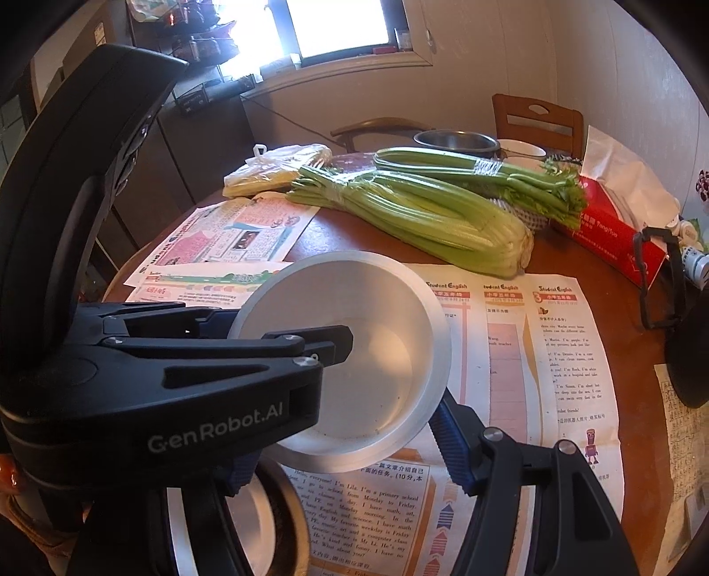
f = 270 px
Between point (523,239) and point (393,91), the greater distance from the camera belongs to point (393,91).
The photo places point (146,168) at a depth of 66 cm.
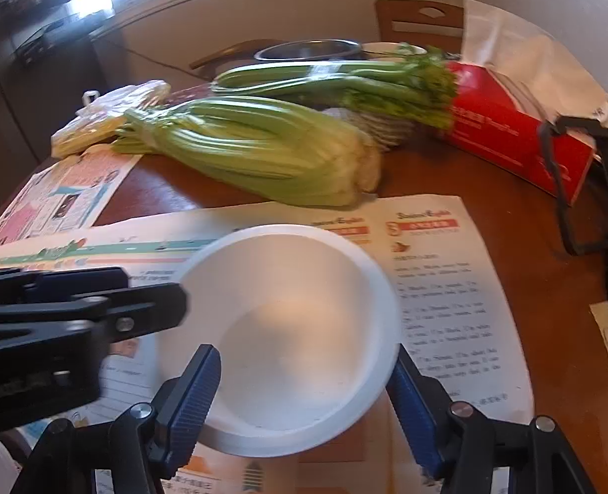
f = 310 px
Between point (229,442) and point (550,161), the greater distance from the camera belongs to point (550,161).
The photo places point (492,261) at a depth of 18 cm.
